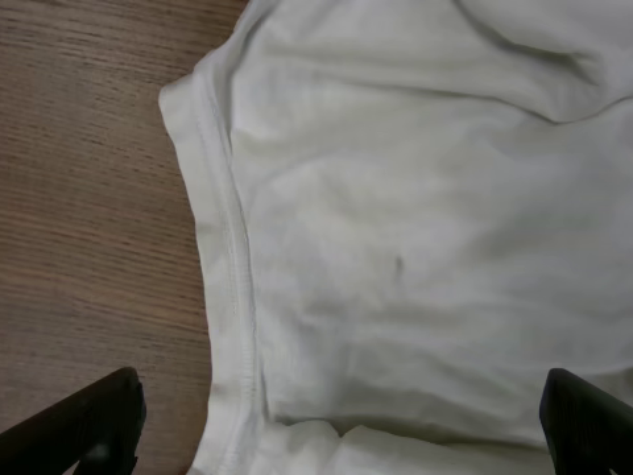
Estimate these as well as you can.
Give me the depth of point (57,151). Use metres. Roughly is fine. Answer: That's 0.18 m.
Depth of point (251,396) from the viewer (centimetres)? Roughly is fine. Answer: It's roughly 20 cm from the lens.
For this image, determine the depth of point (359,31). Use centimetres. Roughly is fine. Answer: 17 cm, roughly.
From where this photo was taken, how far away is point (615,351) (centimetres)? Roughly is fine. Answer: Somewhere near 20 cm.
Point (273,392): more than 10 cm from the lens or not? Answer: yes
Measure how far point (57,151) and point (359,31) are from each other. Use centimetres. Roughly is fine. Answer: Around 13 cm.
